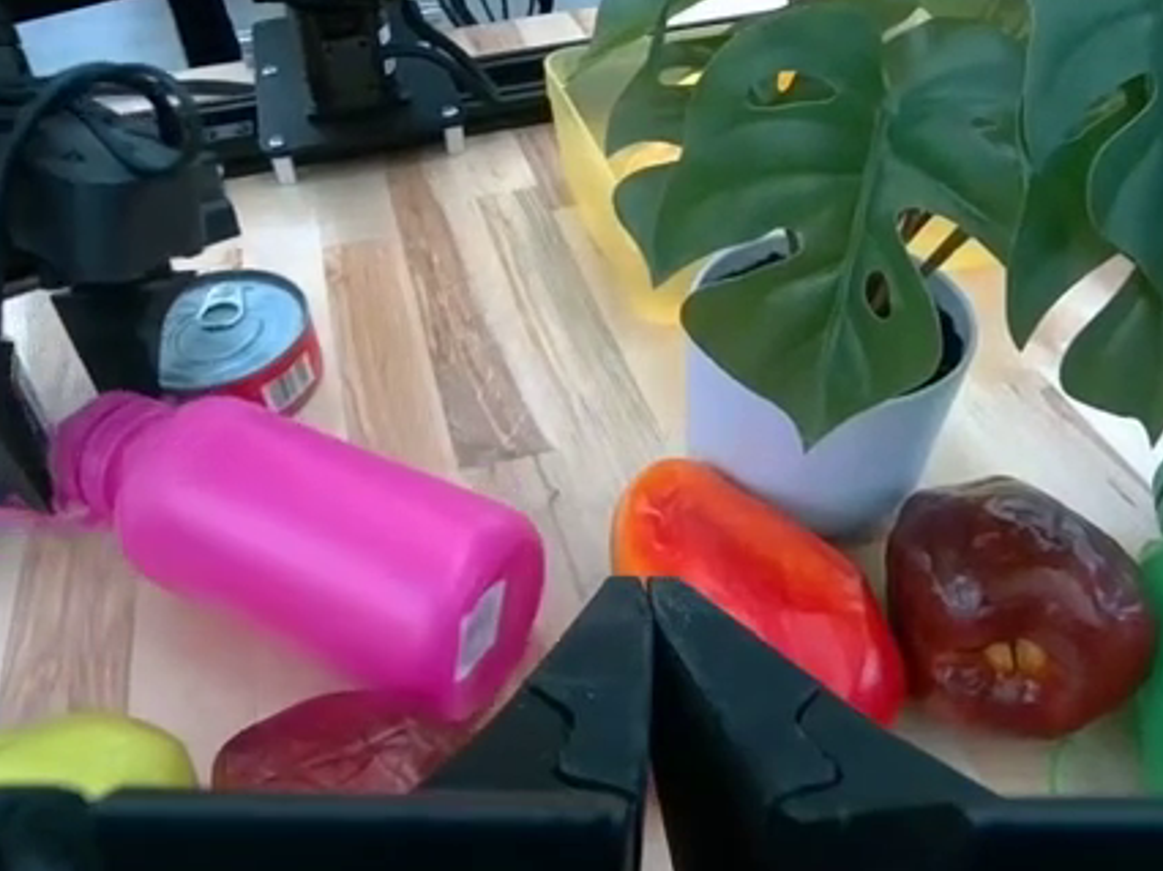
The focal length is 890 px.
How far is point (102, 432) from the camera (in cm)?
31.3
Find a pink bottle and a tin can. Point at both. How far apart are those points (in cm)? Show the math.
Pink bottle: pixel (290, 528), depth ≈ 27.2 cm
Tin can: pixel (241, 350), depth ≈ 38.5 cm
Offset in the image plane ≈ 8.8 cm
Depth offset = 38.5 − 27.2 = 11.3 cm
Straight-line distance = √(offset in the image plane² + depth offset²) = √(8.8² + 11.3²) = 14.3 cm
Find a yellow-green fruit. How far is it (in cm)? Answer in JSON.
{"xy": [88, 752], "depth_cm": 22.5}
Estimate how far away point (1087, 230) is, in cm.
17.3
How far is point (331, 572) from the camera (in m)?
0.263
